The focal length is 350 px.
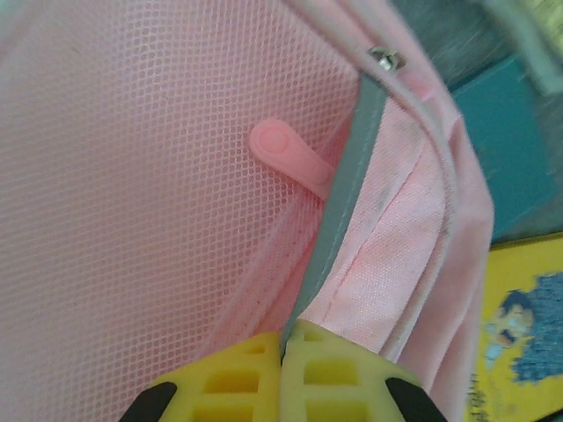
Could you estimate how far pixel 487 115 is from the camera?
0.723 ft

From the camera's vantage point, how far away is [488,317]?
248 mm

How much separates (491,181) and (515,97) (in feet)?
0.19

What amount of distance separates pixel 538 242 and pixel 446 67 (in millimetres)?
150

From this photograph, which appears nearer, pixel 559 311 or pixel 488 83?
pixel 488 83

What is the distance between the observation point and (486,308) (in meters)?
0.25

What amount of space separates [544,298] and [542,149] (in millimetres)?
115

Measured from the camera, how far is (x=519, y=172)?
0.768 feet

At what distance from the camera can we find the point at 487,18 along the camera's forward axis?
230mm

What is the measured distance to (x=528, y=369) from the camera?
0.874ft

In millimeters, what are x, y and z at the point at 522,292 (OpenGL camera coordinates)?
(184, -60, -256)

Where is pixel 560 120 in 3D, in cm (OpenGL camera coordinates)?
(21.9, 7.1, -26.5)

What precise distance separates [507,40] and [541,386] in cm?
26.5

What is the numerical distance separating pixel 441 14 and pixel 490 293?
192 millimetres

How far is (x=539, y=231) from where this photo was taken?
0.898 feet

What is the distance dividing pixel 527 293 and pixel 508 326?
1.14 inches

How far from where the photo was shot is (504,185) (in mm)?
232

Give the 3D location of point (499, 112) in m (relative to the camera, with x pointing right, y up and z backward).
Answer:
(0.144, 0.065, -0.223)

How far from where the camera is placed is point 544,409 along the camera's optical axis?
0.28 m

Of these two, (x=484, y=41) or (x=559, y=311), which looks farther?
(x=559, y=311)
